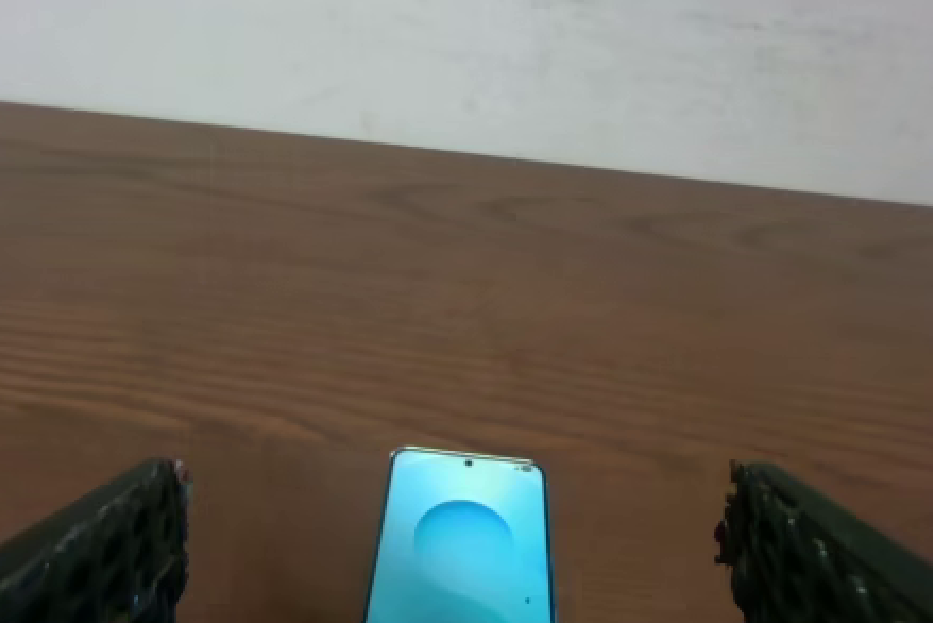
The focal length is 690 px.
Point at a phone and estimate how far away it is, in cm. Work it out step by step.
Pixel: (460, 585)
Edges: (379, 542), (549, 542)
Apparent size = 549 - 379 = 170 px
Physical size ≈ 6.8 cm
Distance from the camera = focal length × physical size / apparent size = 690 × 6.8 / 170 = 27.6 cm
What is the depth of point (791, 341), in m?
0.434
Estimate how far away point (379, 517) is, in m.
0.288
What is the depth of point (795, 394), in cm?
39.0
